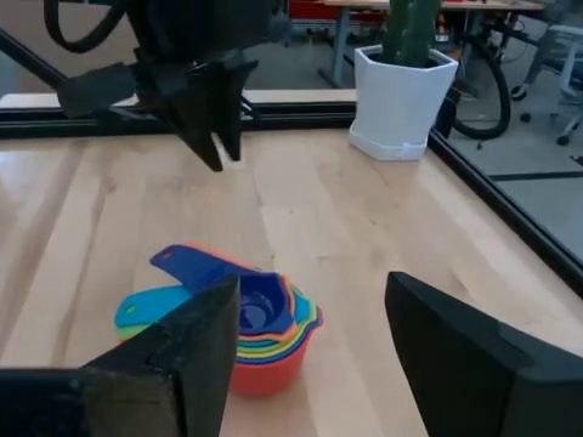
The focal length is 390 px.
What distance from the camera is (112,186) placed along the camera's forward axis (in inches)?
19.38

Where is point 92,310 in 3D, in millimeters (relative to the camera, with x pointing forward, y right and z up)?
(341, -178, -82)

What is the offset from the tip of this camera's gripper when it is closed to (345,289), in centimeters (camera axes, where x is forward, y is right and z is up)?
(27.9, 4.7, -5.1)

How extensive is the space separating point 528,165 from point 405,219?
8.376 feet

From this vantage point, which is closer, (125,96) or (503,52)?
(125,96)

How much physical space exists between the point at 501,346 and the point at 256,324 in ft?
0.72

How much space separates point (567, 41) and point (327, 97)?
307.7 cm

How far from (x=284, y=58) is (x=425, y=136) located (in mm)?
3291

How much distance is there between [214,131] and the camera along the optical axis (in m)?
0.32

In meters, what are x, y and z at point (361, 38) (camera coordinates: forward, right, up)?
(3.538, 0.619, 1.614)

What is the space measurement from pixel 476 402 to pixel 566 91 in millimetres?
3463

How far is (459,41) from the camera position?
315.8 centimetres

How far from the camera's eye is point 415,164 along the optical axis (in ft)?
1.99

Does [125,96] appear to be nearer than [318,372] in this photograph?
Yes

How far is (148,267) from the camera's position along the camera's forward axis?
387 mm

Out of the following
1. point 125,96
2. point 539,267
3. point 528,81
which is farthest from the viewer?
point 528,81

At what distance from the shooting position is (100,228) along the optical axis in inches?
16.76

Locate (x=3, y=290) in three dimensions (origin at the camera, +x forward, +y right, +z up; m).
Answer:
(0.347, -0.267, -0.067)

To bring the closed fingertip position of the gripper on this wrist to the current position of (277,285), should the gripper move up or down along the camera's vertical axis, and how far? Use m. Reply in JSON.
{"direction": "down", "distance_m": 0.030}

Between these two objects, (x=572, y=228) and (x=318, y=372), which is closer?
(x=318, y=372)

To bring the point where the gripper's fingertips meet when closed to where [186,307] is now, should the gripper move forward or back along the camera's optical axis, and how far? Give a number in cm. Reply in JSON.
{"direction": "back", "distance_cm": 2.9}

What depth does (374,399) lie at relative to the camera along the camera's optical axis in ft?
0.98

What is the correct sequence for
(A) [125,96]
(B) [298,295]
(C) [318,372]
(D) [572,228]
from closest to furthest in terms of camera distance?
1. (A) [125,96]
2. (B) [298,295]
3. (C) [318,372]
4. (D) [572,228]

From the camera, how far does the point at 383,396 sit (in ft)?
0.99

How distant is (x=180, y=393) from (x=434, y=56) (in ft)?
2.00

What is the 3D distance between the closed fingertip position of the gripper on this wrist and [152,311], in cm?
20.3

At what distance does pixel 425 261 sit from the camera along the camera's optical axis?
0.43 metres
